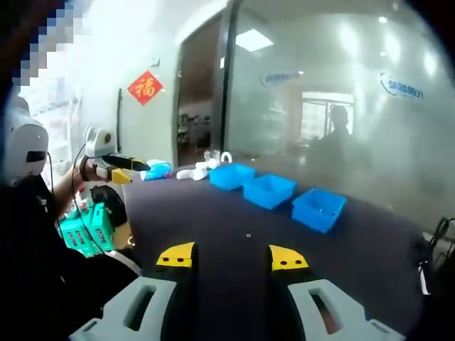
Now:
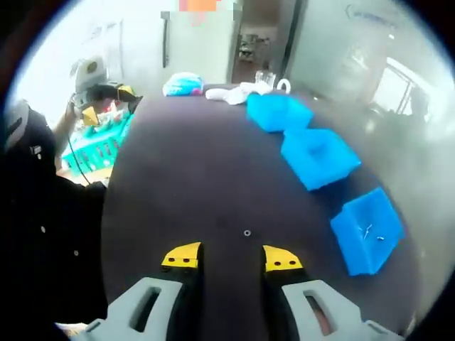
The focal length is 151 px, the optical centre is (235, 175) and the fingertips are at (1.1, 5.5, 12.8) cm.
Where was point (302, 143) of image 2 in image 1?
[256, 186]
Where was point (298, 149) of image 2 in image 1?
[255, 189]
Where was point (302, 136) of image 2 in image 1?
[254, 182]
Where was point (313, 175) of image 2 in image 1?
[271, 199]
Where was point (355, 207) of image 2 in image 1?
[303, 200]
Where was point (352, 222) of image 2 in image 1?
[308, 208]
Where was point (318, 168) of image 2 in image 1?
[272, 194]
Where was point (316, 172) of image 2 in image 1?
[272, 197]
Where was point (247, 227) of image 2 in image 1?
[246, 233]
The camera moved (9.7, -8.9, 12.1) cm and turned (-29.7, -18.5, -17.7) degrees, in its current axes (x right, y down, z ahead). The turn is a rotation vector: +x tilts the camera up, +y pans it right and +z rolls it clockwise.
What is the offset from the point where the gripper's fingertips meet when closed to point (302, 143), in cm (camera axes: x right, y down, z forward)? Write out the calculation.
In image 1: (256, 186)
Lens distortion: too large to triangulate
Depth by eye ~ 30.6 cm
Right of the camera ~ 14.9 cm
Down from the camera ~ -7.2 cm
Offset = (right, down, depth) - fingertips = (14.9, -7.2, 30.6) - (1.1, 5.5, 12.8) = (13.8, -12.7, 17.8) cm
Between the fingers? no
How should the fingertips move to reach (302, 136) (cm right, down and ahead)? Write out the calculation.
In image 1: (254, 182)
Lens distortion: too large to triangulate
Depth by eye ~ 29.4 cm
Right of the camera ~ 14.4 cm
Down from the camera ~ -8.5 cm
Offset = (right, down, depth) - fingertips = (14.4, -8.5, 29.4) - (1.1, 5.5, 12.8) = (13.3, -14.0, 16.6) cm
Between the fingers? no
